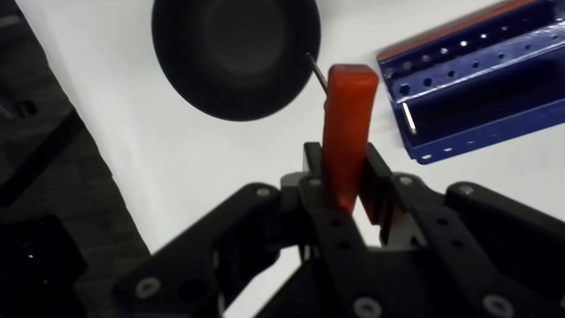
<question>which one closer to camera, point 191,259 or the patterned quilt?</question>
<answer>The camera can't see the patterned quilt from here.</answer>
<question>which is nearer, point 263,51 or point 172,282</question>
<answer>Point 172,282</answer>
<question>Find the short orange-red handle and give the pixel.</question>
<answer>351,114</answer>
